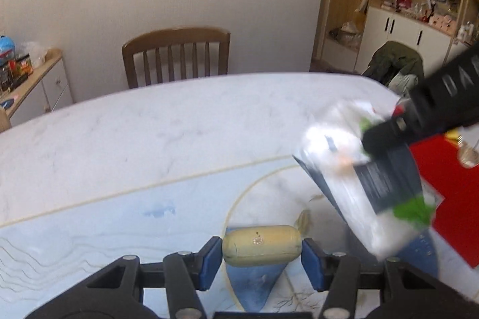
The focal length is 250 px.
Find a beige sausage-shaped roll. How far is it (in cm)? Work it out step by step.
Position in the image: (256, 245)
Edge pixels: (260, 226), (263, 264)
Span in pixels = √((263 - 260)² + (264 - 226)²) = 38 px
Real span ≈ 2.4 cm
Depth = focal length · real span / span in pixels = 250 · 2.4 / 38 = 15.8 cm
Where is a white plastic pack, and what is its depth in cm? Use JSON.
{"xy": [380, 198], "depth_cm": 15.2}
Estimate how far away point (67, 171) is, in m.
0.278
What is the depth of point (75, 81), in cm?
83.3
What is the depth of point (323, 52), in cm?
282.5
